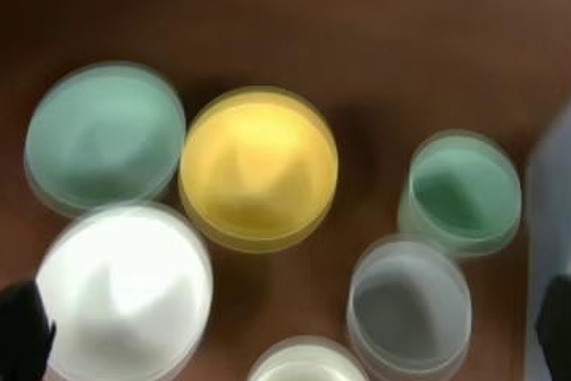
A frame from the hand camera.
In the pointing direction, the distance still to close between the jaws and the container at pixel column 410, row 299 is 21.4 cm.
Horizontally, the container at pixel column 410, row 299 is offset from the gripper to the right.
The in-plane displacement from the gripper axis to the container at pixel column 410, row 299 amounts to 8.1 cm to the right and 21.2 cm down.
